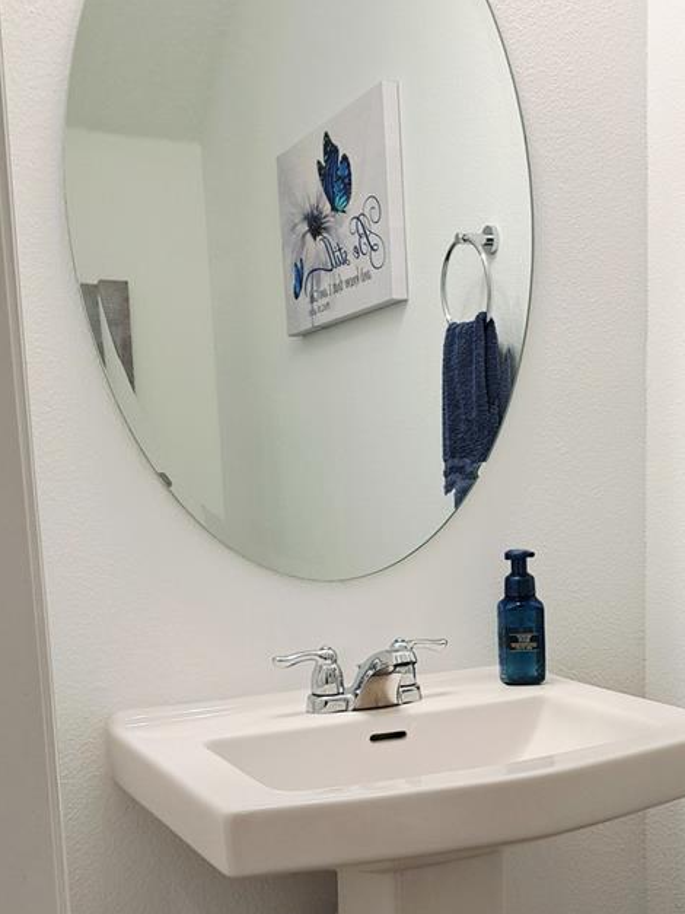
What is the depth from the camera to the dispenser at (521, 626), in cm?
161.5
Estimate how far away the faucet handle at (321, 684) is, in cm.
144.2
